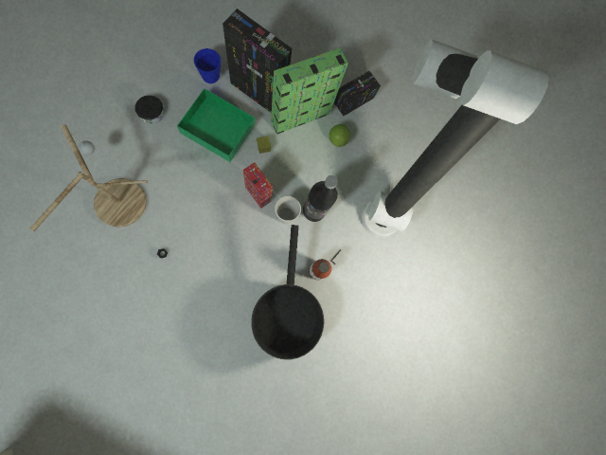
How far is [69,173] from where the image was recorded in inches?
45.18

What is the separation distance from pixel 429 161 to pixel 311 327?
1.952 feet

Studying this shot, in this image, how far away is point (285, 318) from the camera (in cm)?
113.1

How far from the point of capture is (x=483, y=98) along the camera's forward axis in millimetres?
637

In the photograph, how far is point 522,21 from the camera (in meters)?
1.45

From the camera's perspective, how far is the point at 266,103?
122.4cm

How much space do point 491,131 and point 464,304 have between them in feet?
2.06

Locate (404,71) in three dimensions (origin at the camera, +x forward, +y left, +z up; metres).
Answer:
(1.350, -0.367, 0.562)

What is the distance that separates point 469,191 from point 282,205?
2.124ft

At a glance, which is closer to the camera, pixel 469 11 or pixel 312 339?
pixel 312 339

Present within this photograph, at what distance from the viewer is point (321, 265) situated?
3.436ft

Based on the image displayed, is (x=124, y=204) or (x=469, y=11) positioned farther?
(x=469, y=11)

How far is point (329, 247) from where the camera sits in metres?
1.19

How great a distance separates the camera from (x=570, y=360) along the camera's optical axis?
1.21 meters

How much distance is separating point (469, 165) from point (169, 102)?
104.0 cm

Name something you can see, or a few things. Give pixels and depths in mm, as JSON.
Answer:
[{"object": "bottle", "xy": [320, 199], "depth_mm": 999}, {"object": "pot", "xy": [288, 315], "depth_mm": 1134}, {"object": "box", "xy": [356, 93], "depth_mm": 1221}, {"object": "cup", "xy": [287, 209], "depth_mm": 1198}]

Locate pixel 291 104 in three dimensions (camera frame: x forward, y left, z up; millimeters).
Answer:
(1090, 34, 357)

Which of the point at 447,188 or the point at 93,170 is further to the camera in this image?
the point at 447,188
